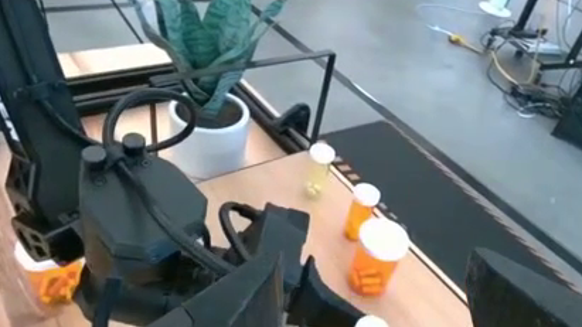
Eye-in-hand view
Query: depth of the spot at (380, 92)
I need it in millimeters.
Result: 2684 mm.
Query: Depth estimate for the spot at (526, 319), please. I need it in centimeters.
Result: 7.3 cm.
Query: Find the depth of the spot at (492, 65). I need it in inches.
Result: 125.7 in.
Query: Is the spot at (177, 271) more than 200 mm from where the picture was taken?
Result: Yes.
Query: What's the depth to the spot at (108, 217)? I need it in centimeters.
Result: 24.6 cm.
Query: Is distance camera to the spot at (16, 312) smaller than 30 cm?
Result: No.
